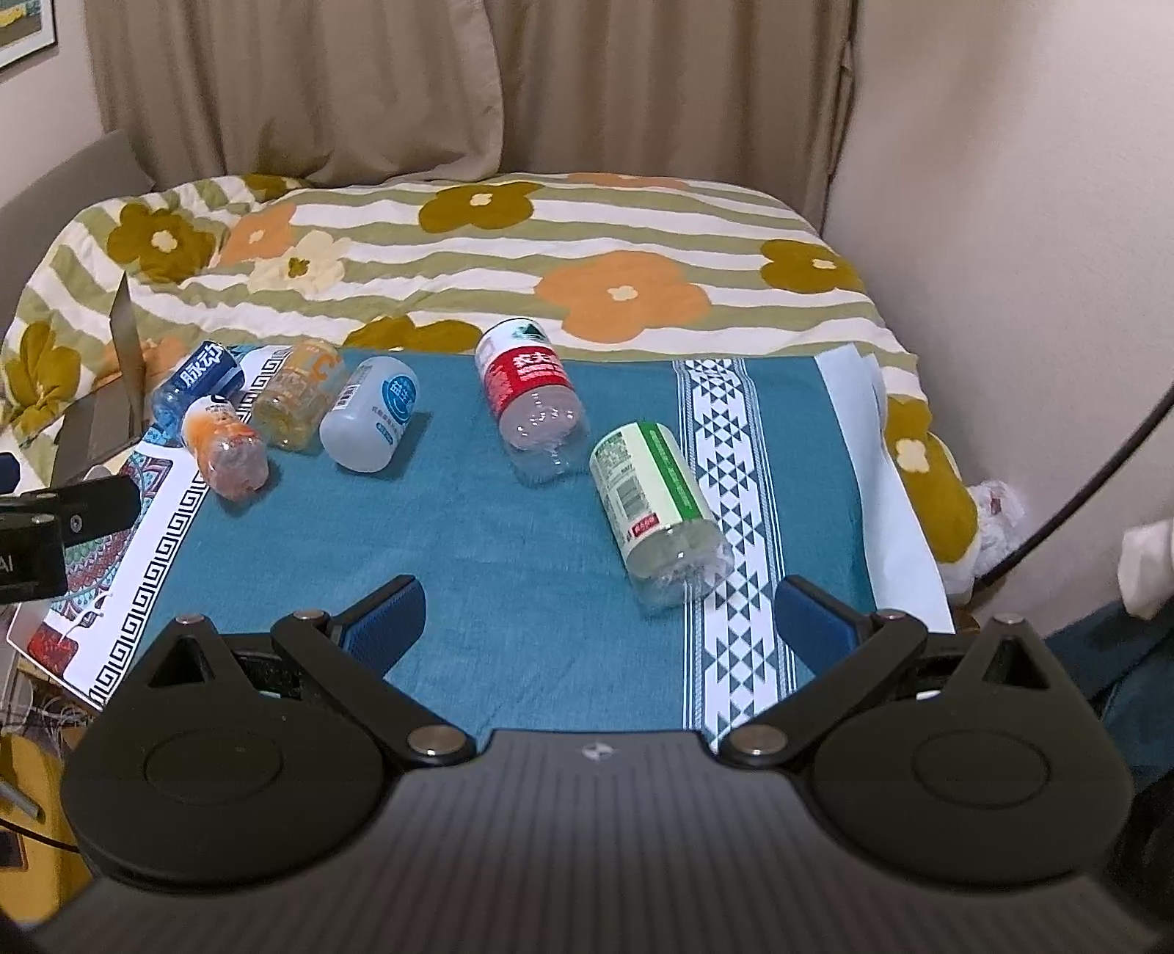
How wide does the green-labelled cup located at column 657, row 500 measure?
roughly 5.8cm
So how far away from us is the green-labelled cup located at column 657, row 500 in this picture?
roughly 31.0cm
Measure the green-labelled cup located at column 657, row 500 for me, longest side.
roughly 12.0cm
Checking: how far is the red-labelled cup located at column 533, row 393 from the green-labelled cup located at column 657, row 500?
roughly 11.8cm
